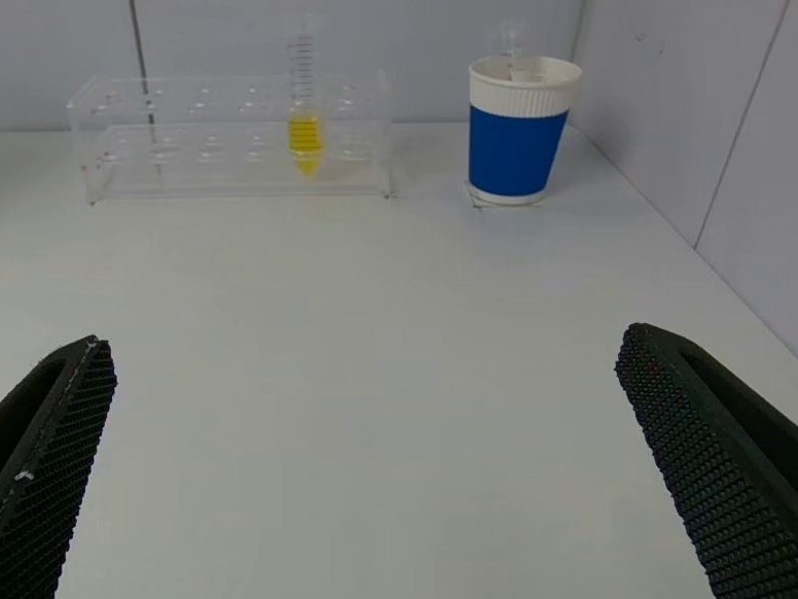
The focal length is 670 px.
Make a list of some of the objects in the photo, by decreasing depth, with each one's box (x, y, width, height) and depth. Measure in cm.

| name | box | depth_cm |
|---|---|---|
| clear test tube rack | [68, 71, 325, 133] | 54.2 |
| clear plastic tube | [287, 15, 37, 164] | 50.6 |
| blue paper cup | [469, 56, 113, 150] | 45.1 |

